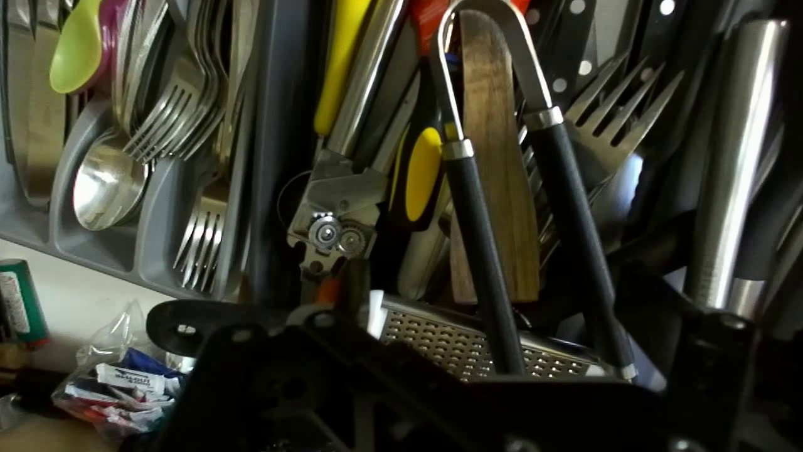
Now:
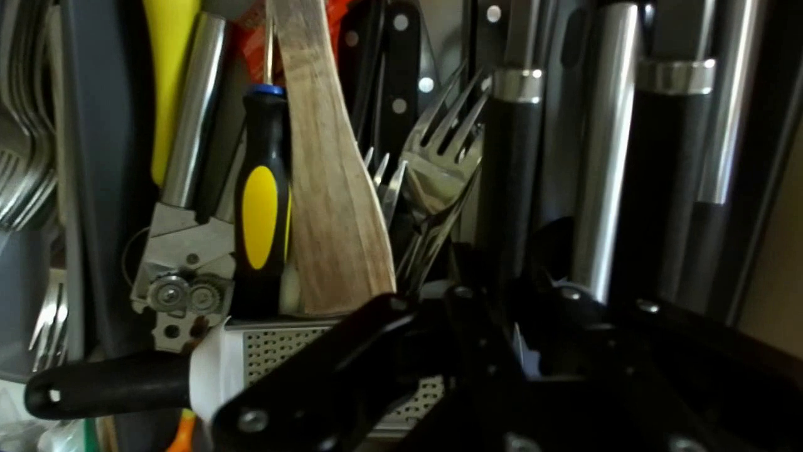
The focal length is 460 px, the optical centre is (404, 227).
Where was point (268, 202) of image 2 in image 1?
[430, 161]
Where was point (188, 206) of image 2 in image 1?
[347, 155]
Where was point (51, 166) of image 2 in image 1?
[216, 106]
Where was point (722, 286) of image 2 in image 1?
out of view
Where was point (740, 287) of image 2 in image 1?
out of view
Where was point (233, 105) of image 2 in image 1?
[399, 68]
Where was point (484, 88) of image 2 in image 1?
[644, 77]
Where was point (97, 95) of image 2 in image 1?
[284, 44]
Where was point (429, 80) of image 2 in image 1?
[588, 63]
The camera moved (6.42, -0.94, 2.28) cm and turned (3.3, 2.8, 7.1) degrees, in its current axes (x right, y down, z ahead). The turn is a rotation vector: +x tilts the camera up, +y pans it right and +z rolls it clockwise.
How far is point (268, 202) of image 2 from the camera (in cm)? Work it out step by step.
Same point in image 1: (430, 161)
Lens distortion: small
With the camera's turn undone = (430, 161) rotated by (-3.3, -2.8, -7.1) degrees = (401, 187)
Parallax in x = 401 − 268 = 133 px
Pixels from centre = 401 − 404 = -3 px
Depth = (focal length × move right − pixels from centre × move ahead) / parallax = (460 × 6.42 − (-3) × 2.28) / 133 = (2953.2 − (-6.84)) / 133 = 2960.04 / 133 = 22.3 cm
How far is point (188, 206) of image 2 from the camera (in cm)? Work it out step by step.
Same point in image 1: (347, 155)
Lens distortion: small
With the camera's turn undone = (347, 155) rotated by (-3.3, -2.8, -7.1) degrees = (318, 190)
Parallax in x = 318 − 188 = 130 px
Pixels from centre = 318 − 404 = -86 px
Depth = (focal length × move right − pixels from centre × move ahead) / parallax = (460 × 6.42 − (-86) × 2.28) / 130 = (2953.2 − (-196.08)) / 130 = 3149.28 / 130 = 24.2 cm
